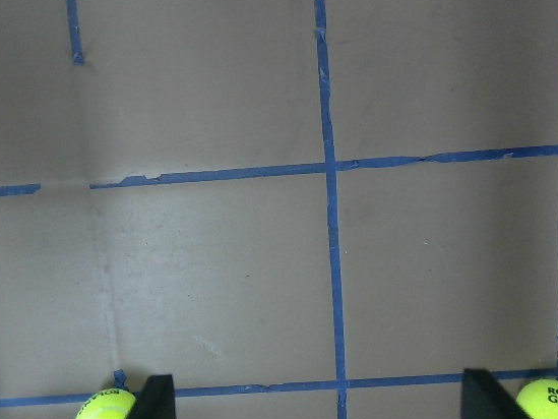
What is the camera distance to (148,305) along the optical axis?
0.508m

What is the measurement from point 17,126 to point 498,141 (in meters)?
0.487

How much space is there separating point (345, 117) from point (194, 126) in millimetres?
152

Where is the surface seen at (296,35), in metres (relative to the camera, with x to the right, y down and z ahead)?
(0.017, -0.170, 0.457)

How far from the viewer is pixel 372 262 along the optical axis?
0.492 m

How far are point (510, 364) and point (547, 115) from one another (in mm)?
265

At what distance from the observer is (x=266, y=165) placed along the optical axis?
479 millimetres

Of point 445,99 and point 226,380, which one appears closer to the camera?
point 445,99

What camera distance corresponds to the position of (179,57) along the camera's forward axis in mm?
465

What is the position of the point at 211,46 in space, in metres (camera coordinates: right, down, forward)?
(-0.066, -0.160, 0.462)

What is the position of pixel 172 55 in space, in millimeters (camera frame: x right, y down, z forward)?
(-105, -152, 465)

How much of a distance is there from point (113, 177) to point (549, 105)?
444 millimetres

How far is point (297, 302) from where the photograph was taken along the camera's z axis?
1.646 ft

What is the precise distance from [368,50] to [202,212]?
0.760ft

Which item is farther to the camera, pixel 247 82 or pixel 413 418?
pixel 413 418

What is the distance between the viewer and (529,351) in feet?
1.643

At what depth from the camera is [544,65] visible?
1.487ft

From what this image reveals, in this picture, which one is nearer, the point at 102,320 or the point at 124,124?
the point at 124,124

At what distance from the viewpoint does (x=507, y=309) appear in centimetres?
49.4

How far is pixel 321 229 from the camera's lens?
1.600 feet

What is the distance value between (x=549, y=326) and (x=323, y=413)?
260 millimetres
